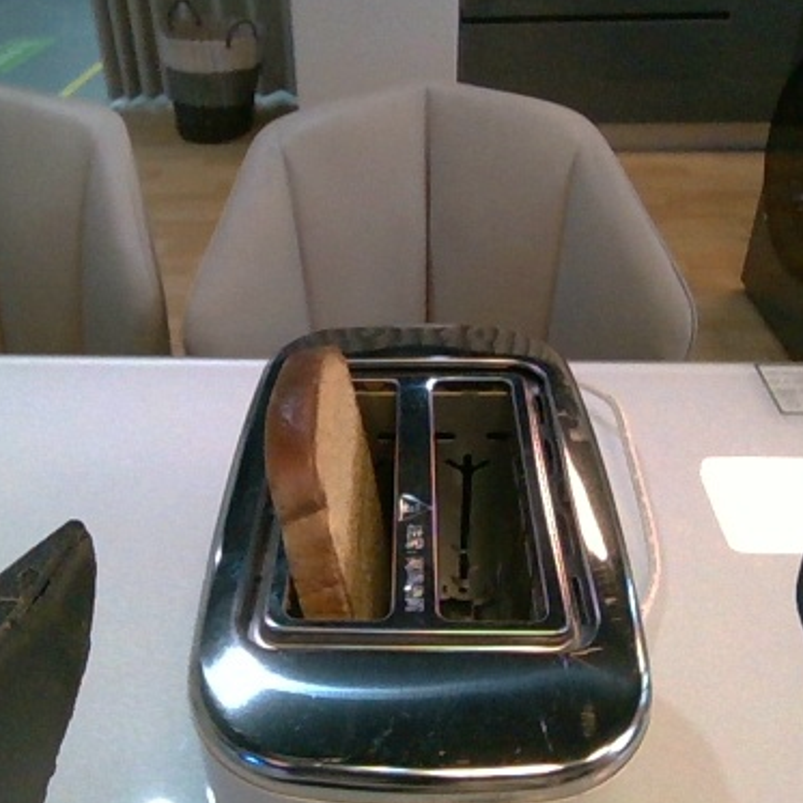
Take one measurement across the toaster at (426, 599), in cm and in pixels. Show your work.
Actual span ≈ 14.9 cm
Edges: (201, 599), (636, 599)
Span in the image = 636 − 201 = 435 px
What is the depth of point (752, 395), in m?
0.713
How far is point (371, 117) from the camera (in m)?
0.879
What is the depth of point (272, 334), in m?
0.850
